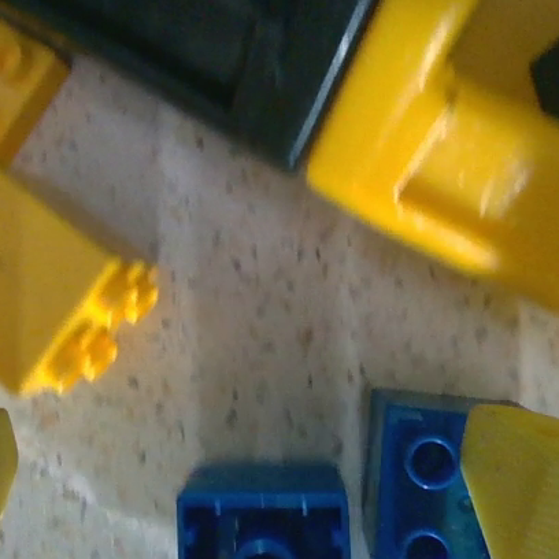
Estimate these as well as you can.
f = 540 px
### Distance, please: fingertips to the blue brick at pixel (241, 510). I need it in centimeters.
1.9

